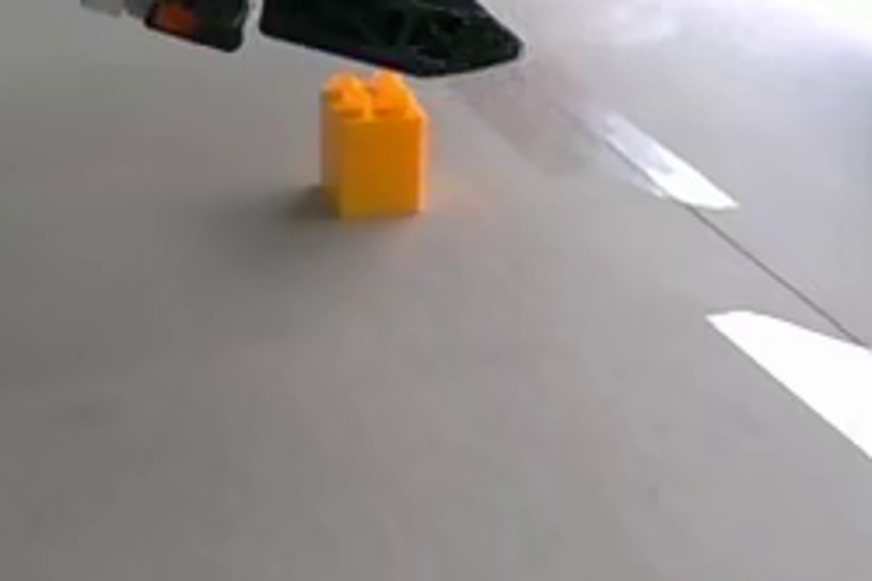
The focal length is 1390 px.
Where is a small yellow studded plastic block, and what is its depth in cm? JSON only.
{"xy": [372, 117], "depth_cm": 47.5}
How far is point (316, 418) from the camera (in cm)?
39.1
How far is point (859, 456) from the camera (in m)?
0.38
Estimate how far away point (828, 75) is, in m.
0.61
